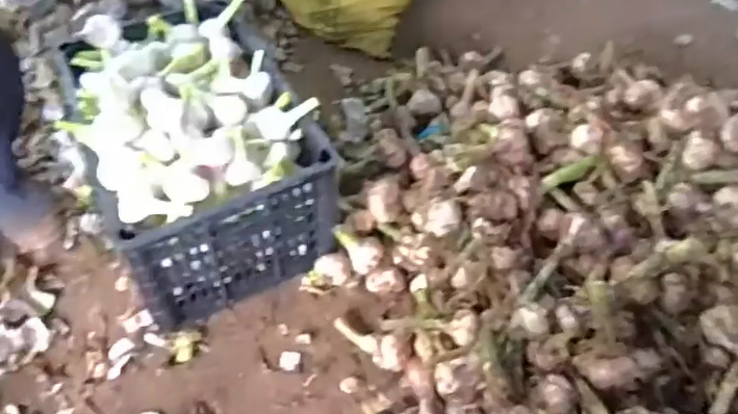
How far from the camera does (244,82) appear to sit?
0.924m

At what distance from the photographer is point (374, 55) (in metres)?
1.333

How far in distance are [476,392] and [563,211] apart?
10.90 inches

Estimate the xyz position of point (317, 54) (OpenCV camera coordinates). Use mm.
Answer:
(-112, -333, 1327)

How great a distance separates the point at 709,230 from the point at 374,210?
465 millimetres

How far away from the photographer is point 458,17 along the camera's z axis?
1449mm

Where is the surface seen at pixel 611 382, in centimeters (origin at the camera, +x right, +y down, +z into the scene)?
(27.5, 19.7, 74.1)

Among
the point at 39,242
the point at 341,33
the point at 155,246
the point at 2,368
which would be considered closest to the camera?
the point at 155,246

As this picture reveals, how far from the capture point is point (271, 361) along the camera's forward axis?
2.960 feet

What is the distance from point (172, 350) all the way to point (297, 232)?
0.240 m

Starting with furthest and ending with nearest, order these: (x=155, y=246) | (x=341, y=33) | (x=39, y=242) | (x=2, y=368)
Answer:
(x=341, y=33)
(x=39, y=242)
(x=2, y=368)
(x=155, y=246)

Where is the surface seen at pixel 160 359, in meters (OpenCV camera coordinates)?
(-0.295, 0.213, 0.901)

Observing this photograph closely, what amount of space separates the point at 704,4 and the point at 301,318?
49.18 inches

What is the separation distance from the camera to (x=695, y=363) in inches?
32.27

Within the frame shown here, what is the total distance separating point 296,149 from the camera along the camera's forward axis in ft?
2.940

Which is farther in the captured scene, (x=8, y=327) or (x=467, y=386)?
(x=8, y=327)

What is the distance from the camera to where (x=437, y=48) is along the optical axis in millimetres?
1393

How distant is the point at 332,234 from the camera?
935mm

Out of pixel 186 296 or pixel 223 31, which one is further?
pixel 223 31

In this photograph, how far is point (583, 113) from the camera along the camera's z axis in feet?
3.255

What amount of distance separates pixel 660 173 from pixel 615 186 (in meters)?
0.079

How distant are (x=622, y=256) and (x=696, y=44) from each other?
33.89 inches

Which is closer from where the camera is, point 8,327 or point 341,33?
point 8,327
